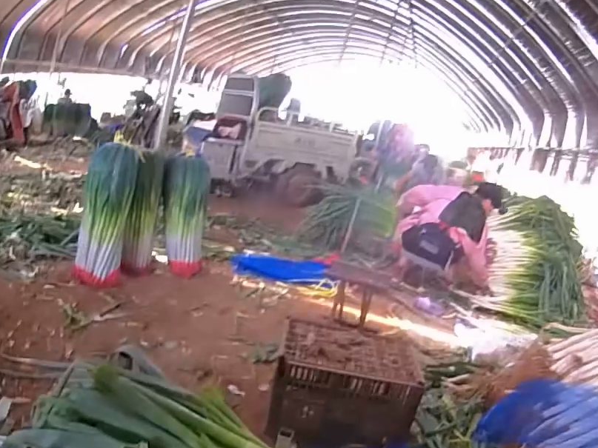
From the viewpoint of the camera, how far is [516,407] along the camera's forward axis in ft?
3.70

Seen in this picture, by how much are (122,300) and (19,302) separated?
0.50 metres

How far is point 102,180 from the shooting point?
191.6 centimetres

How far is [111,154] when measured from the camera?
1.90 m

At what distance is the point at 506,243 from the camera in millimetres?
3189

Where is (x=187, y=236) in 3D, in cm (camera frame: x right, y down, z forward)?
(-60.0, 4.8, 240.6)

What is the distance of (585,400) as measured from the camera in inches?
36.31

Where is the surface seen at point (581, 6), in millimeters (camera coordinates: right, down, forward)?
(3217, -2995, 4460)

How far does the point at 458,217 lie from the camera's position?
108.23 inches

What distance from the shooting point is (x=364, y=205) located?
323.7cm

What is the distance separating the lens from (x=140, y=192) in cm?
216.7

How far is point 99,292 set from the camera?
199.5 centimetres

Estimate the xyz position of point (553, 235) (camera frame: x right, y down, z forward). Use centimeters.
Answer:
(196.8, 1.1, 319.5)
